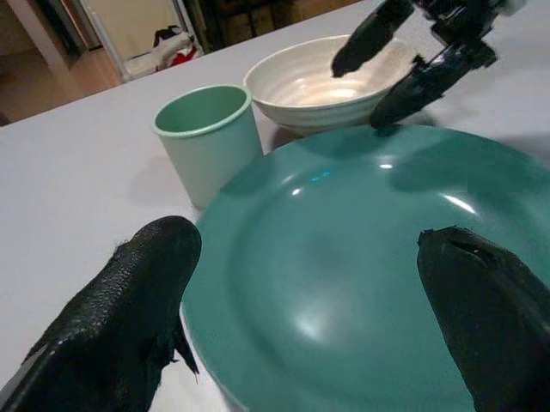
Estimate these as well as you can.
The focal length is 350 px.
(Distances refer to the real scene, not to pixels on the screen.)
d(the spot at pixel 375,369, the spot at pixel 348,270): 2.5 inches
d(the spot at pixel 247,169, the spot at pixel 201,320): 5.2 inches
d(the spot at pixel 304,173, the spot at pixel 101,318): 9.6 inches
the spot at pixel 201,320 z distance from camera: 7.7 inches
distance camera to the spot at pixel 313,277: 9.0 inches
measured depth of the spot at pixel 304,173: 11.6 inches
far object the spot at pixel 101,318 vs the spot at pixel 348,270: The spot at pixel 348,270
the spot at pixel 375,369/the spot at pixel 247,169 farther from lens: The spot at pixel 247,169
